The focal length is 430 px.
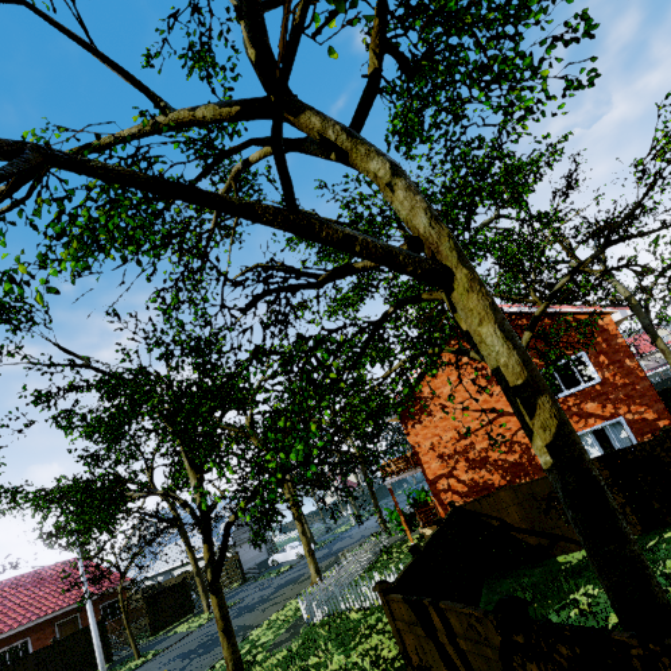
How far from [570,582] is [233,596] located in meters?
27.4

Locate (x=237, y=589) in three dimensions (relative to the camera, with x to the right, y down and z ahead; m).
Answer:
(-7.97, 20.76, 33.01)

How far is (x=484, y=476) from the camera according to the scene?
63.5ft

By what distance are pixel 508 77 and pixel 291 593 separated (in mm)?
26098

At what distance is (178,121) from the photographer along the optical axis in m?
7.58

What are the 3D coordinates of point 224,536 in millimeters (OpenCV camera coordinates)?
(-3936, 7153, 14464)

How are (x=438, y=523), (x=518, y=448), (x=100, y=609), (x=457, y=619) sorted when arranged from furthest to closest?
(x=100, y=609) > (x=518, y=448) > (x=438, y=523) > (x=457, y=619)

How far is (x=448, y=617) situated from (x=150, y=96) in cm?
933

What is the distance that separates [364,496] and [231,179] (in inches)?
2865

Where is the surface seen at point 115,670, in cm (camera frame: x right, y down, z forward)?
(-1177, 1791, 2094)

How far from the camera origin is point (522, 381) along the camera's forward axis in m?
4.96

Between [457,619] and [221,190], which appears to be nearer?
[457,619]

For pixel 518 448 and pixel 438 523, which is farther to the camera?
pixel 518 448

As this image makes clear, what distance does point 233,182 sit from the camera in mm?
9820

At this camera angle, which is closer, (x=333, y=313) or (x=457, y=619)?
(x=457, y=619)

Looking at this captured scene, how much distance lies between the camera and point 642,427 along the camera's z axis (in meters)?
17.6

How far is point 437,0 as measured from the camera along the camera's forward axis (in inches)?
302

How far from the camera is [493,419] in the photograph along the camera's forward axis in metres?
19.7

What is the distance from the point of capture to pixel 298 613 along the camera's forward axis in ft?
60.7

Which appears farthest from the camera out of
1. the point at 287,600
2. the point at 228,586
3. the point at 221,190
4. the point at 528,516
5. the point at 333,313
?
the point at 228,586

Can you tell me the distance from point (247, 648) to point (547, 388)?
17.6m

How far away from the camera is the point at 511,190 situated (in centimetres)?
1313

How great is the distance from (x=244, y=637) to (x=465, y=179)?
20099mm
